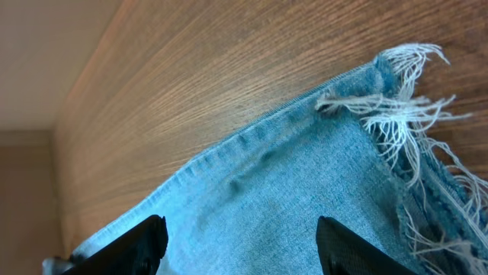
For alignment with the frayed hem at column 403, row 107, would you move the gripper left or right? Right
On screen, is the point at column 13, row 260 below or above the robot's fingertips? Below
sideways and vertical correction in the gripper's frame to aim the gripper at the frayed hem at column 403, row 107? 2.7 in to the right; 1.5 in up
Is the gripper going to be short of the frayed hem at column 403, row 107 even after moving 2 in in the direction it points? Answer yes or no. No
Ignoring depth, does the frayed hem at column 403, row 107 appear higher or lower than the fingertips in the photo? Higher
